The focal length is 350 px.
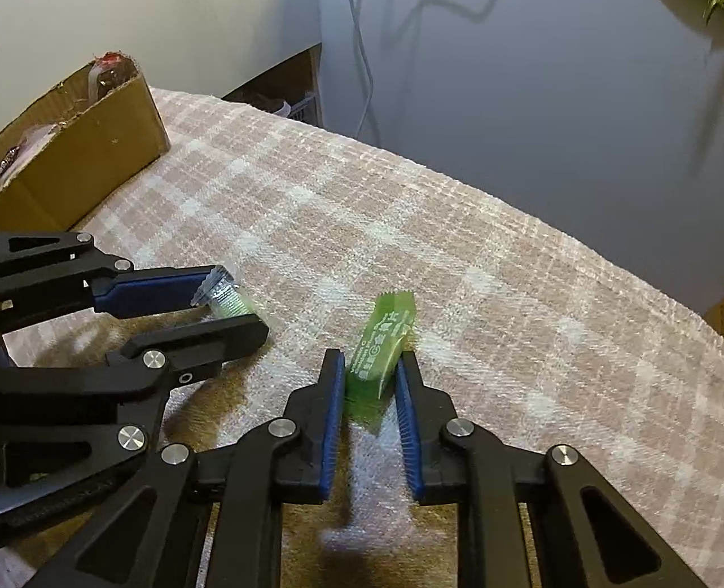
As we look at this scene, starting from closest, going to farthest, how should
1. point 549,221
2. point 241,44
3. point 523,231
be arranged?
point 523,231 < point 241,44 < point 549,221

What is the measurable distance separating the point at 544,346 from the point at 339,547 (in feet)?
0.369

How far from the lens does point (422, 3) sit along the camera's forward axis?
406mm

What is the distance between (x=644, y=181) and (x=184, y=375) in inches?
24.59

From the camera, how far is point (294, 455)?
0.075 meters

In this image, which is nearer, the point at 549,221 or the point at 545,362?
the point at 545,362

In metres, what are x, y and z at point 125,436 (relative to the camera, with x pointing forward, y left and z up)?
(0.067, 0.059, -0.036)

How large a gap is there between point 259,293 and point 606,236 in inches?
24.91

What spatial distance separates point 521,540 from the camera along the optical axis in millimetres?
47

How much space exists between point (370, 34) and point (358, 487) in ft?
2.192

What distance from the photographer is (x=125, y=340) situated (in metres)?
0.137

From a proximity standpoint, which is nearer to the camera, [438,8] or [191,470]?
[191,470]

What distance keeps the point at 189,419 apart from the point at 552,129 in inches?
23.26

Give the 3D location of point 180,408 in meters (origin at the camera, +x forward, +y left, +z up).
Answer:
(0.124, 0.074, -0.048)

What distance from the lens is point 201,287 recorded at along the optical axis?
0.132 m

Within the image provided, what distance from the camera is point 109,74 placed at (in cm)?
18.1

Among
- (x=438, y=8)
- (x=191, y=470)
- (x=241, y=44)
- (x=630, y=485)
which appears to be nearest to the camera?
(x=191, y=470)

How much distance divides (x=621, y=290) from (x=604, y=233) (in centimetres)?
50.9

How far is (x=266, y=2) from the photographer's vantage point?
41.0cm

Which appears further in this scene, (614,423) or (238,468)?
(614,423)

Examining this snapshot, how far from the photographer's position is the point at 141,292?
11.3 centimetres

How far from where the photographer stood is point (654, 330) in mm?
129

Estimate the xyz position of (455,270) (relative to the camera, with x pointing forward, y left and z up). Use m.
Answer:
(0.151, -0.042, 0.010)
